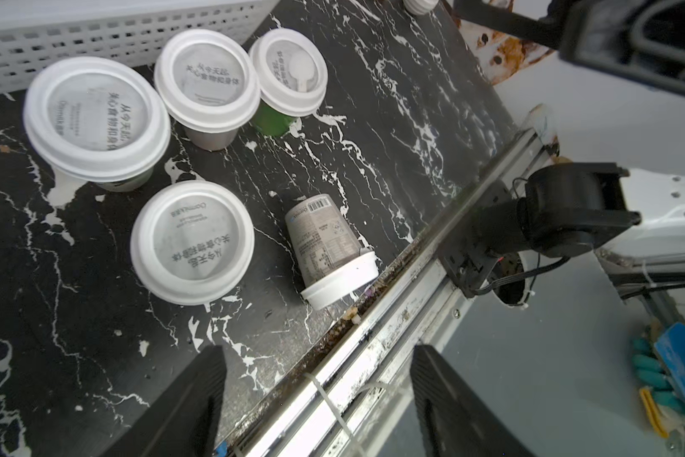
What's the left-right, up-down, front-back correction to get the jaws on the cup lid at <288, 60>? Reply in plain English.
Move the gripper 27mm left, 78mm up and 206mm forward.

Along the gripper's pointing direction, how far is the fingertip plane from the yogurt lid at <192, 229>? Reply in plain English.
Roughly 88mm ahead of the tips.

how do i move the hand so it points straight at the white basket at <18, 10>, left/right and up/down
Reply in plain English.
Slide 145mm left and 102mm up.

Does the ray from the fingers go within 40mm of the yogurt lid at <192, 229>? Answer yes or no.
No.

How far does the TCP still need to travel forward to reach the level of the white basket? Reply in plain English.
The white basket is 97mm ahead.

